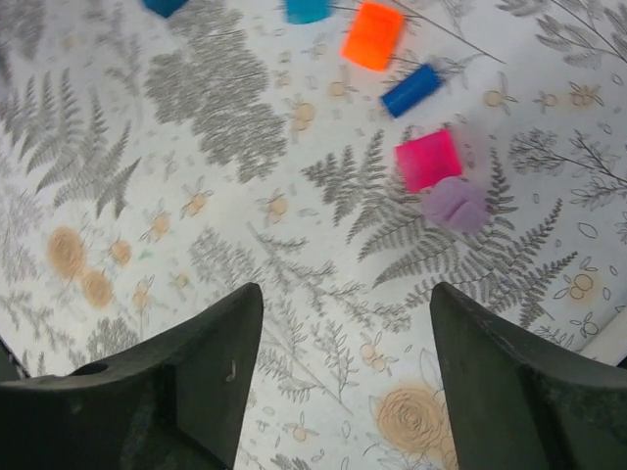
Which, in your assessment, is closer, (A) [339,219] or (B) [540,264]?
(B) [540,264]

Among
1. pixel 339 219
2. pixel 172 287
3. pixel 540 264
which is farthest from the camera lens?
pixel 172 287

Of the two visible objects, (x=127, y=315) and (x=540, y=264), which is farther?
(x=127, y=315)

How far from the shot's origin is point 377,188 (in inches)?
9.66

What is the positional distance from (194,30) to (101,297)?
0.682 feet

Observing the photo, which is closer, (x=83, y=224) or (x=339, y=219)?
(x=339, y=219)

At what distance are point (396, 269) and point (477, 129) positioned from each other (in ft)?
0.29

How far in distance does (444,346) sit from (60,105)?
0.34 m

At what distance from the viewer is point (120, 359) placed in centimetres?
8.6

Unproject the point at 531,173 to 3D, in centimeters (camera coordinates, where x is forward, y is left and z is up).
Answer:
(21.2, -11.4, 3.2)

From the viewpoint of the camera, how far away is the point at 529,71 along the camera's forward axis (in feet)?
0.69

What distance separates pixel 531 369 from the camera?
69 millimetres

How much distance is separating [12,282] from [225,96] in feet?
0.84

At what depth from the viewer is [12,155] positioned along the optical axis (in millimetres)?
365

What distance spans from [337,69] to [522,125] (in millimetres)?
109

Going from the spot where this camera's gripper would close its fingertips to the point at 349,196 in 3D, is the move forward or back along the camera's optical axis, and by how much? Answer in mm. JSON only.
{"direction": "forward", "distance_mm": 104}

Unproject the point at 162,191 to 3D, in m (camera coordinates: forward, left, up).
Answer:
(0.307, 0.106, 0.031)

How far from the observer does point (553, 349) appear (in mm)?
82

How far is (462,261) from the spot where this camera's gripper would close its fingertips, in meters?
0.11

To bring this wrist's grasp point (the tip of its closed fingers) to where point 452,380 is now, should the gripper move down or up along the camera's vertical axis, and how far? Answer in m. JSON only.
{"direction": "down", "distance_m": 0.020}

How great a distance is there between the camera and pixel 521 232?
21.6 centimetres

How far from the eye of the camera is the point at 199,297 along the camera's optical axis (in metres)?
0.30

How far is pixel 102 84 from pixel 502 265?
0.990 feet

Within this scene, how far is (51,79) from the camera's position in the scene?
341 mm

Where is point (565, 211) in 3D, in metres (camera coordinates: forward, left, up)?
(0.207, -0.129, 0.012)

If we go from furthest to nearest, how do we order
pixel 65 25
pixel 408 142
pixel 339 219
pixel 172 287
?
pixel 65 25 > pixel 172 287 > pixel 339 219 > pixel 408 142

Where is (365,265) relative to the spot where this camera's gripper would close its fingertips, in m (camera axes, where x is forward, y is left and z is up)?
(0.103, -0.020, 0.002)
